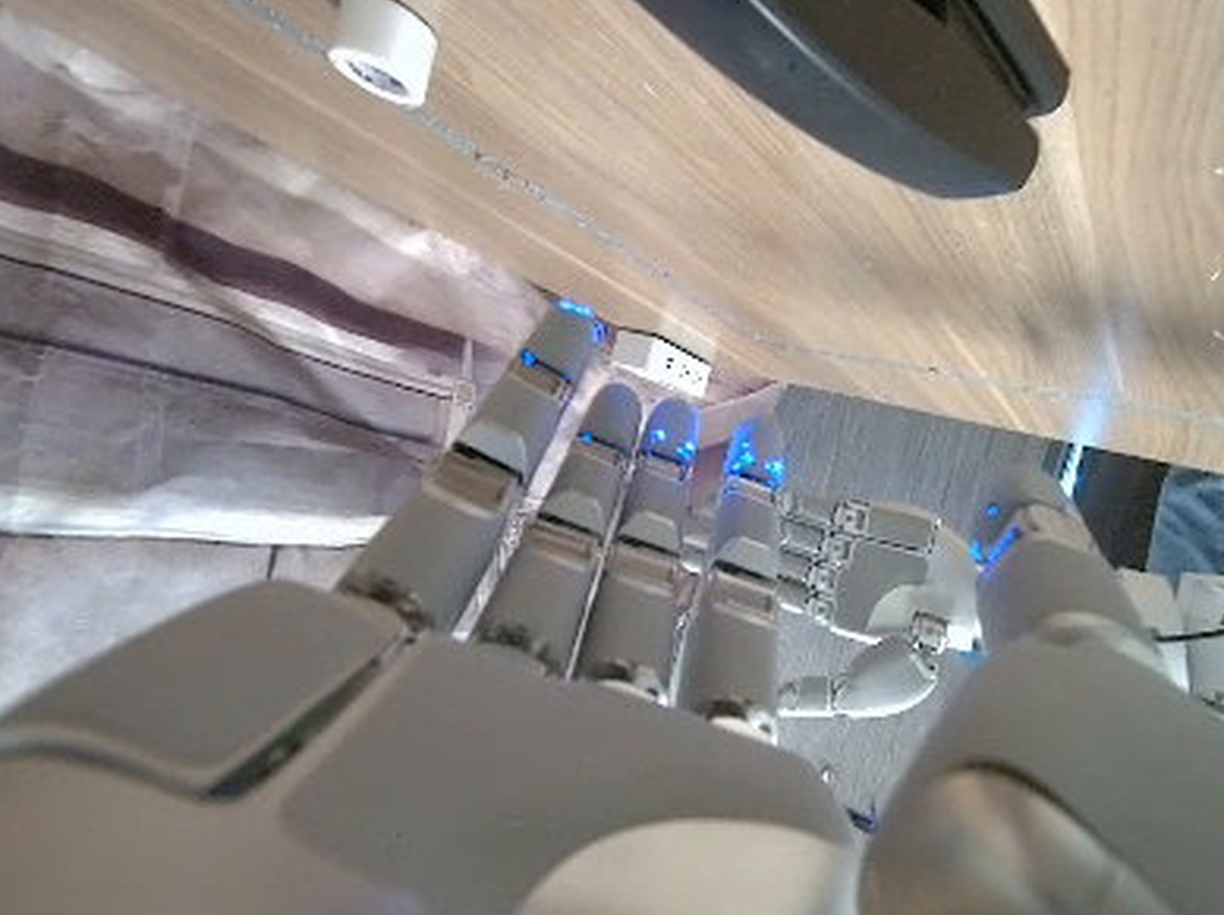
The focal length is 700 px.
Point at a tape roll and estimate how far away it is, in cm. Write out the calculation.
Pixel: (382, 42)
Edges: (371, 92), (392, 0)
Size in pixels = √((392 − 371)² + (92 − 0)²) = 94 px
Physical size ≈ 4.0 cm
Distance from the camera = focal length × physical size ÷ size in pixels = 700 × 4.0 ÷ 94 = 29.8 cm
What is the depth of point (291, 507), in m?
0.633
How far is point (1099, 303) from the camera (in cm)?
38.6
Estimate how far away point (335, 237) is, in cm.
65.7
